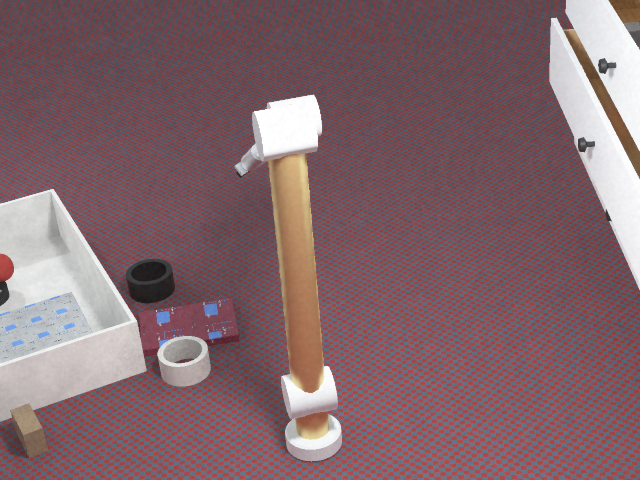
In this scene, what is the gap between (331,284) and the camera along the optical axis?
2581 millimetres

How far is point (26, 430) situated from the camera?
2.17 m

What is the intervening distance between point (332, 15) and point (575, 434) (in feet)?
6.75

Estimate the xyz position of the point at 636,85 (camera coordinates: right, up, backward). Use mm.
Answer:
(520, 254, -2002)

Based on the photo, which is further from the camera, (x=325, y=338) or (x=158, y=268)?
(x=158, y=268)

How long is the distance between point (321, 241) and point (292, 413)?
72.4 centimetres

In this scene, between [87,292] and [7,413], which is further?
[87,292]

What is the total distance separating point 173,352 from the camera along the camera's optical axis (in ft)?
7.81

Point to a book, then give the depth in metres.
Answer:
(189, 322), 2.475 metres

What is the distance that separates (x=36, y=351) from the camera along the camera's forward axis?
2352 mm

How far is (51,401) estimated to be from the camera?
2.31 metres

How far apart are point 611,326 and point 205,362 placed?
0.80 m

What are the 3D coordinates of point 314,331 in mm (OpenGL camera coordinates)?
(-9, -150, -1997)

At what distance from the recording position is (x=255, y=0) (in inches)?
158.01

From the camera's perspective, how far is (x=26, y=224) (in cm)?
278.1

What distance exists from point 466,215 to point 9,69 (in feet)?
5.35

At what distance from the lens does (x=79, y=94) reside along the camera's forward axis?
11.454 feet
